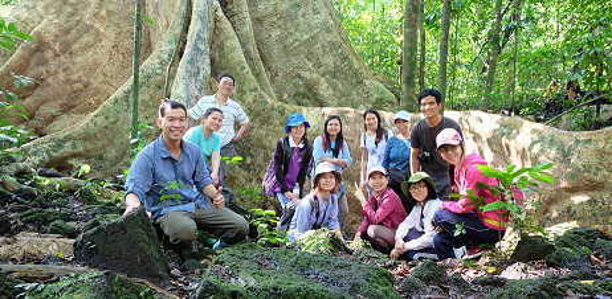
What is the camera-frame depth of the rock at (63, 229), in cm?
477.7
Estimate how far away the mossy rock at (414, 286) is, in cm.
363.7
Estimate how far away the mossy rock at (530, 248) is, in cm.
457.0
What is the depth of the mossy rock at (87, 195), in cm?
637.1
